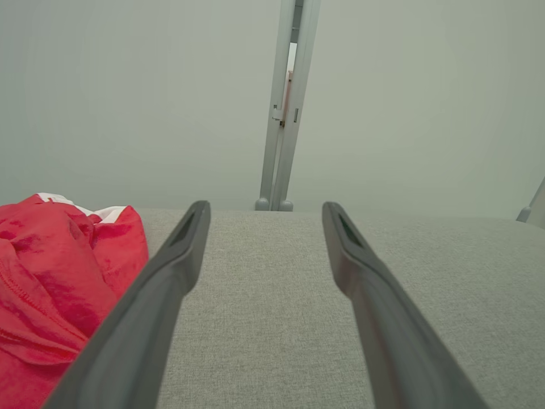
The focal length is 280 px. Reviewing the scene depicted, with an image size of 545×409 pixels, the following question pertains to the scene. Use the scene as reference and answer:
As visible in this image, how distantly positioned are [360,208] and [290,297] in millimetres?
652

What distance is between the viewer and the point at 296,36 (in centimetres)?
63.3

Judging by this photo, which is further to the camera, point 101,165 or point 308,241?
point 101,165

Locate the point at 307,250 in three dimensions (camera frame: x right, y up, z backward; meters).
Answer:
(0.047, -0.061, -0.380)

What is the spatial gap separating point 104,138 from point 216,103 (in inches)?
11.26

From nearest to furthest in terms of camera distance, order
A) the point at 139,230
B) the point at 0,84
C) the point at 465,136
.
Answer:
the point at 139,230, the point at 0,84, the point at 465,136

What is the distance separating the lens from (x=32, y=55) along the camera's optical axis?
1.761 feet

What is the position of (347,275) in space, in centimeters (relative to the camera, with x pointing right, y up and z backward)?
(2.2, -2.1, -8.4)

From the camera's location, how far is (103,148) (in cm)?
65.8

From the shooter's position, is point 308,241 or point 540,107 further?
point 540,107

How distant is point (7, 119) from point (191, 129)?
42.1cm

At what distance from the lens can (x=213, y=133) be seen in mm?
698

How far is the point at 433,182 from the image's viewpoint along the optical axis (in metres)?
0.900

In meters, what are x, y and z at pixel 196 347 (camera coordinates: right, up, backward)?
(-0.065, -0.122, -0.235)

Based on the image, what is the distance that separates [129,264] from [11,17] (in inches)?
24.59

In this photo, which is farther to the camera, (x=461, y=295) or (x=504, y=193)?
(x=504, y=193)

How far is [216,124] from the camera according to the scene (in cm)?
69.0

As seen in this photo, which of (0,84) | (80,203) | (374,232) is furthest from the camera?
(80,203)

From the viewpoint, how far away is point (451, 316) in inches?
12.10

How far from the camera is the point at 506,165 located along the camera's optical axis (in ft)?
3.050

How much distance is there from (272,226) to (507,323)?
303 millimetres

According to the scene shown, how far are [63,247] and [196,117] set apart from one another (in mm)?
520

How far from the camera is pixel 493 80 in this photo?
2.538 feet
